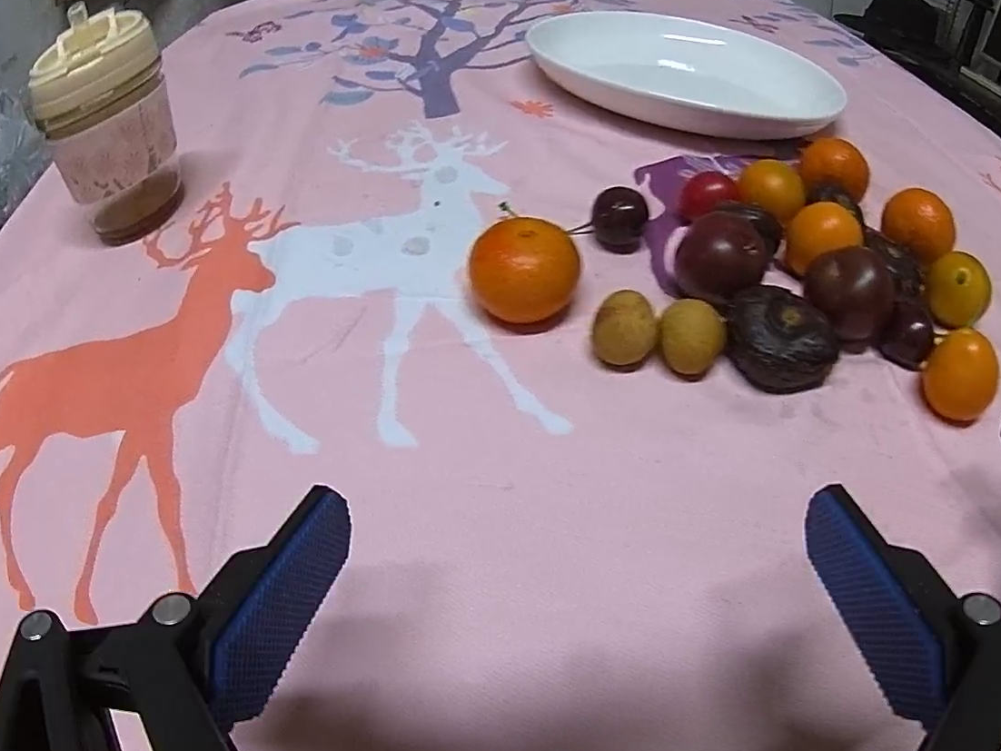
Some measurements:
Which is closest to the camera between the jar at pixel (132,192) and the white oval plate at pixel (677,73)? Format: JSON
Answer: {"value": "jar"}
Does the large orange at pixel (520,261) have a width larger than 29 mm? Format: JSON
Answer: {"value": true}
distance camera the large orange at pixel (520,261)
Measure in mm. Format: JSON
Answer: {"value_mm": 201}
